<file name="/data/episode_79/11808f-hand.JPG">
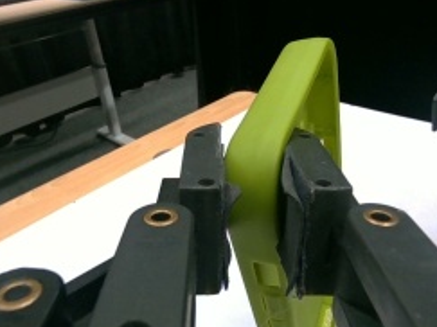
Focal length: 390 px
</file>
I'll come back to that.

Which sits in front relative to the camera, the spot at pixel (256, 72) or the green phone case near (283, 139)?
The green phone case near (283, 139)
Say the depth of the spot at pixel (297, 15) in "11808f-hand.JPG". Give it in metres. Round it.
1.3 m
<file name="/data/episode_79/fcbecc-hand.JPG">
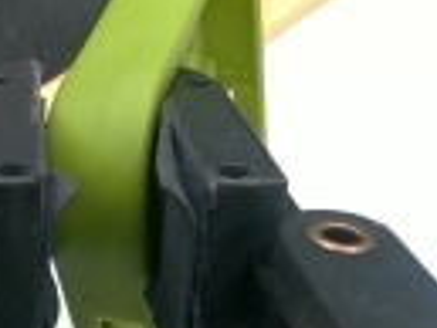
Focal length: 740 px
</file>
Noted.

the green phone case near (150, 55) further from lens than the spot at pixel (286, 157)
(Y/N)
N
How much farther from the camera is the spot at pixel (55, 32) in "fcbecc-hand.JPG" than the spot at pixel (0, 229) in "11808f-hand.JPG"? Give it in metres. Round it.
1.2 m
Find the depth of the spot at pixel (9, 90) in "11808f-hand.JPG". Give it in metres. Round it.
1.9 m
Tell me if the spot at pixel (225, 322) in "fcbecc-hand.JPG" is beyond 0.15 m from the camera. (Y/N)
N
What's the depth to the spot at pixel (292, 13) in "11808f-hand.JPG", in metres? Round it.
1.3 m
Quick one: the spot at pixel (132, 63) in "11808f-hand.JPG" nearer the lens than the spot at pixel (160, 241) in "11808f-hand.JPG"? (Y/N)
N
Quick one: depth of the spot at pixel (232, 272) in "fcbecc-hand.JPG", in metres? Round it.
0.1 m
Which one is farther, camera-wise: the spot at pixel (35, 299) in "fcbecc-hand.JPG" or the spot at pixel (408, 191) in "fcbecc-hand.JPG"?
The spot at pixel (408, 191) in "fcbecc-hand.JPG"
